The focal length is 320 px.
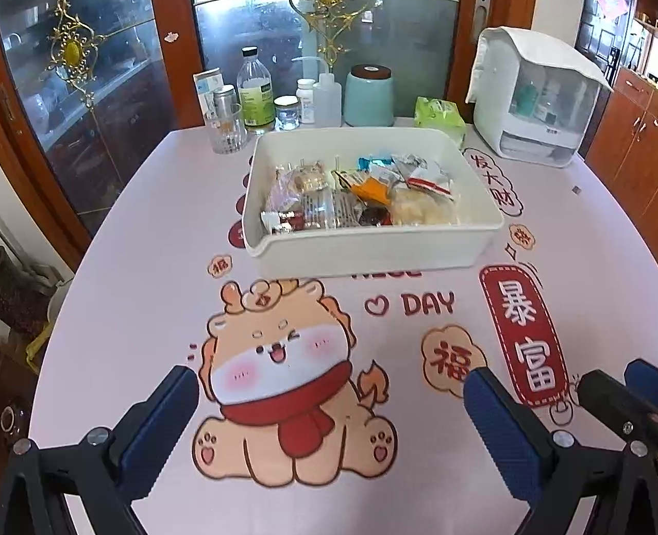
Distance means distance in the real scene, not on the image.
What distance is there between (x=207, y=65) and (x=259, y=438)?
0.764 m

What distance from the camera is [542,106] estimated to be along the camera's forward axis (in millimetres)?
498

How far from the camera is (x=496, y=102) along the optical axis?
533 mm

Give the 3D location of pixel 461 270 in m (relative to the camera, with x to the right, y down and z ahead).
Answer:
(0.182, 0.004, 0.410)

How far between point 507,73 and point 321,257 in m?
0.528

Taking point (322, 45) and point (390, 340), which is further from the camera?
point (322, 45)

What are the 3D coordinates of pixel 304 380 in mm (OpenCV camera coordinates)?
(-26, 119, 319)

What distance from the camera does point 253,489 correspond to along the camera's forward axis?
0.802ft

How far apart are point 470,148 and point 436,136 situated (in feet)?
0.631

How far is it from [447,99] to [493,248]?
47.8cm

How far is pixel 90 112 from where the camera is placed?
2.226 feet

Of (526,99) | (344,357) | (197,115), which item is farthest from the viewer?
(197,115)

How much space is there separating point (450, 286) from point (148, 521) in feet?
1.508

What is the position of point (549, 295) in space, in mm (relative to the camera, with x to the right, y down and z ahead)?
(321, 38, 380)

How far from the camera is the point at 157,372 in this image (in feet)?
1.046

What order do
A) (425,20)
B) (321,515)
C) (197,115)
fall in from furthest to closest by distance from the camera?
(197,115), (425,20), (321,515)

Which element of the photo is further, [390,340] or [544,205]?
[544,205]

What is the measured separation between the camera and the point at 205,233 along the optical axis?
1.511ft

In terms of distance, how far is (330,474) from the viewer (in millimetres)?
256

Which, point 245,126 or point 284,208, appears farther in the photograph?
point 245,126

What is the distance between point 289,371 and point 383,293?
0.149 metres

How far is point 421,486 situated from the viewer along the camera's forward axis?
0.799ft

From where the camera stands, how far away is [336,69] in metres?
0.648
